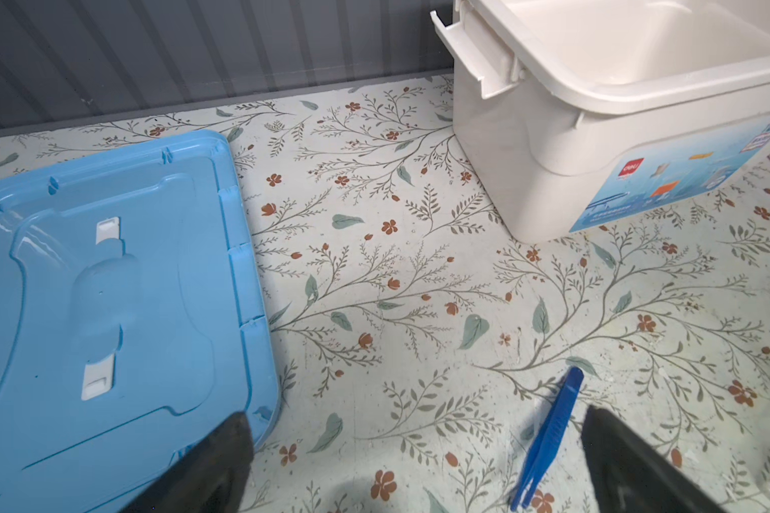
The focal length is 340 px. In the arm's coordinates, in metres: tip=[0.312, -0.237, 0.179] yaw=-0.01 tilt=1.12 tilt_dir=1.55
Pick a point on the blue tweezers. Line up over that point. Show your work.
Blue tweezers: pixel (549, 438)
Where the gripper would land: (408, 480)
Error right in the picture ≈ 0.094 m
Error up in the picture ≈ 0.021 m
Picture right, in the arm's axes = (cos(yaw), sin(yaw)) = (cos(-0.01), sin(-0.01)) = (1.000, -0.010)
Picture up, in the arm's axes = (-sin(yaw), cos(yaw)) = (0.010, 1.000)
Move = error right * picture right + error up * picture up = 0.094 * (1.000, -0.010) + 0.021 * (0.010, 1.000) = (0.094, 0.020) m
Target = tip + move = (0.312, -0.237) + (0.094, 0.020) = (0.406, -0.217) m
Length of the move = sqrt(0.094^2 + 0.020^2) = 0.096 m
Lined up before the move (within 0.02 m)? 0.096 >= 0.02, so no
